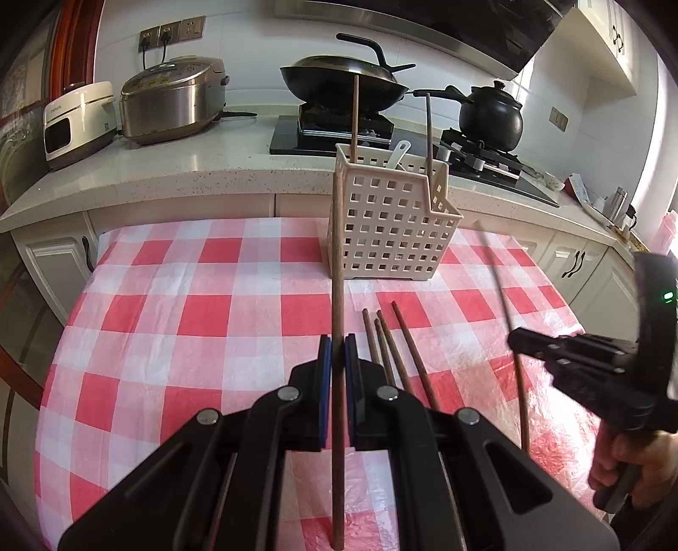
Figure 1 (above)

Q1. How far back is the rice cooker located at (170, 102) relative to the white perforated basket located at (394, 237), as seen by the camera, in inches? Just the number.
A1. 3.3

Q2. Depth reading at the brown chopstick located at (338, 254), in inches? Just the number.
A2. 6.5

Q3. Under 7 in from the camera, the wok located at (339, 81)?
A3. no

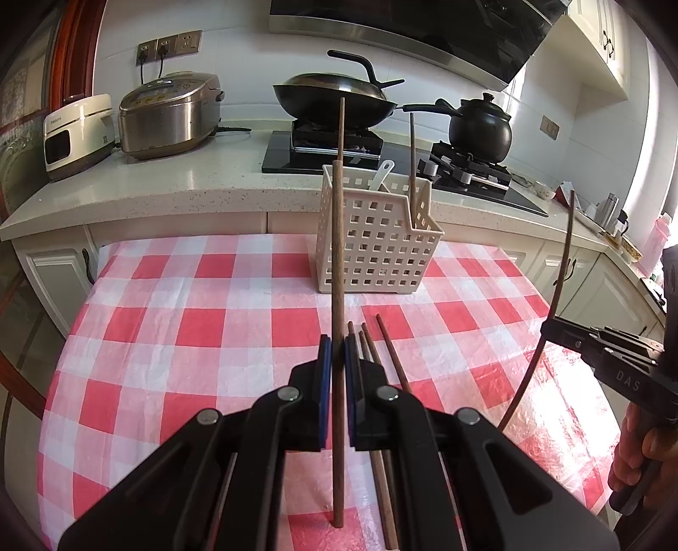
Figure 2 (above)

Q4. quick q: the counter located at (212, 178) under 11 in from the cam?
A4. no

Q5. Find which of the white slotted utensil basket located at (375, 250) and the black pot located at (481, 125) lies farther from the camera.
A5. black pot

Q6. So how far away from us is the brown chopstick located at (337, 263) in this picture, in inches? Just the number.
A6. 6.2

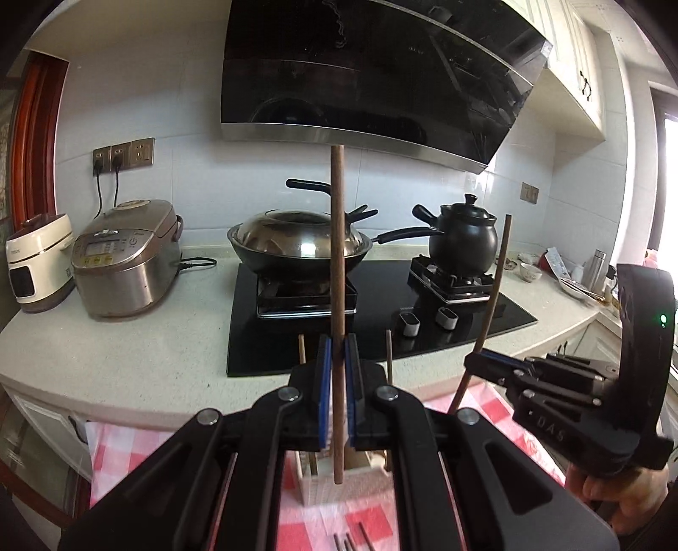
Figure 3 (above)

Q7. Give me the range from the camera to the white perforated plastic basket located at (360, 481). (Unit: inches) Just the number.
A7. 9.3

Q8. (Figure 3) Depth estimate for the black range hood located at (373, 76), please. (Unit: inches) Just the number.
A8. 20.4

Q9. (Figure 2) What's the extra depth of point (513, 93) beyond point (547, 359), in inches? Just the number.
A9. 18.9

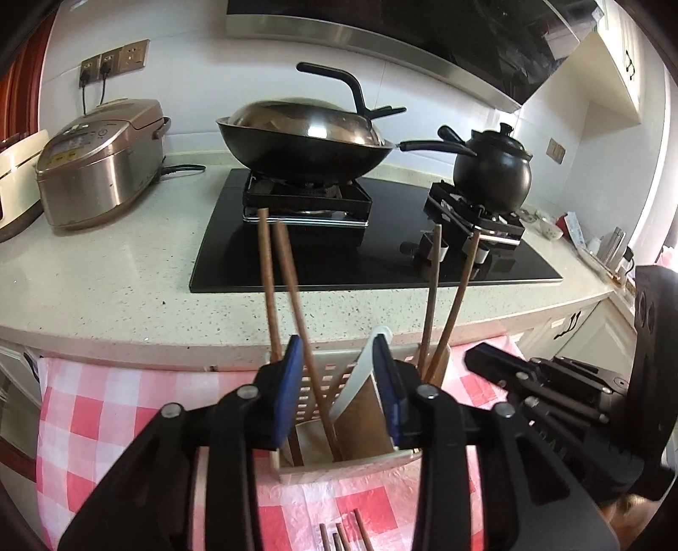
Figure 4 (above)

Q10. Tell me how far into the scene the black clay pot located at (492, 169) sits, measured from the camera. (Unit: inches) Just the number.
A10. 19.0

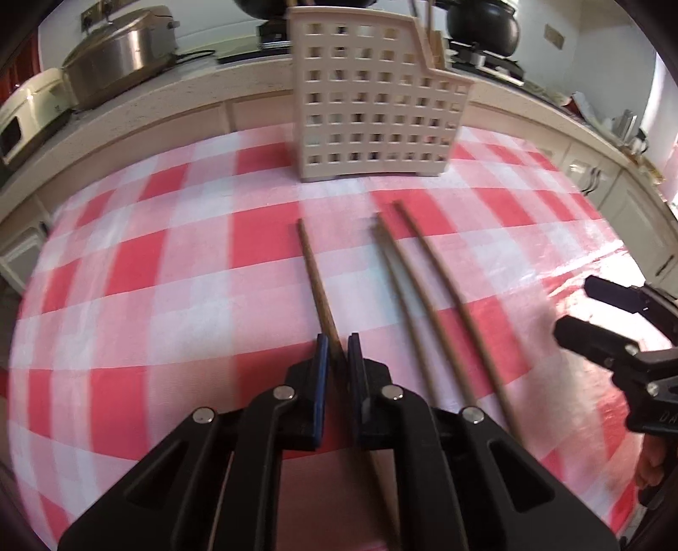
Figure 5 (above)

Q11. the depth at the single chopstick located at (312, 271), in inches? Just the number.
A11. 6.3

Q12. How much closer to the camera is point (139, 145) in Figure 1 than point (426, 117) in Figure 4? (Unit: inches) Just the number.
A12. 9.8

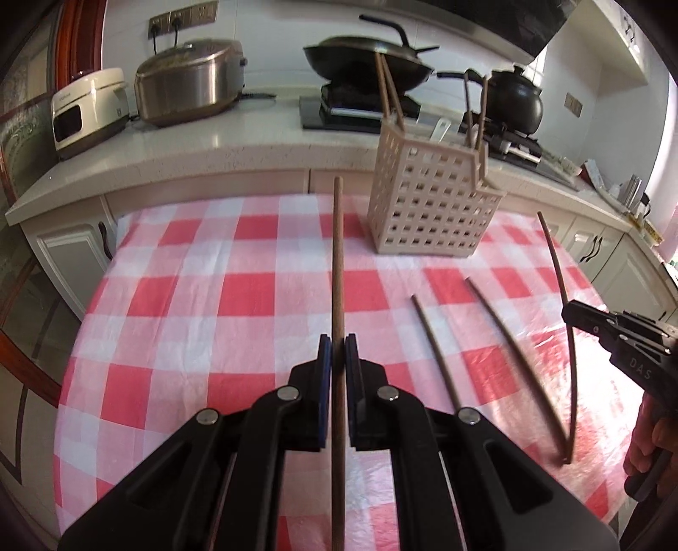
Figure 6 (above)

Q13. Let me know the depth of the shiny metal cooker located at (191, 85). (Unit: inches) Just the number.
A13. 14.4

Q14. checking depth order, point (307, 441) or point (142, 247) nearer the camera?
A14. point (307, 441)

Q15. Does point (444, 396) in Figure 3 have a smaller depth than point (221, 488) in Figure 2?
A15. no

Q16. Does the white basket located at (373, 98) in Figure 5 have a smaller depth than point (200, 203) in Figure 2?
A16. yes

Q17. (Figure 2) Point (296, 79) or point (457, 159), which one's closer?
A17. point (296, 79)

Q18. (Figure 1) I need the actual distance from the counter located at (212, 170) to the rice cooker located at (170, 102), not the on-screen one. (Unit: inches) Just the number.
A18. 11.5

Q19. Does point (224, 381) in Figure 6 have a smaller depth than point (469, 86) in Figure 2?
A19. yes

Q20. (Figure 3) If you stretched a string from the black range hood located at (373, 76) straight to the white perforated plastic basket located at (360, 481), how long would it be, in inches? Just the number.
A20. 31.6

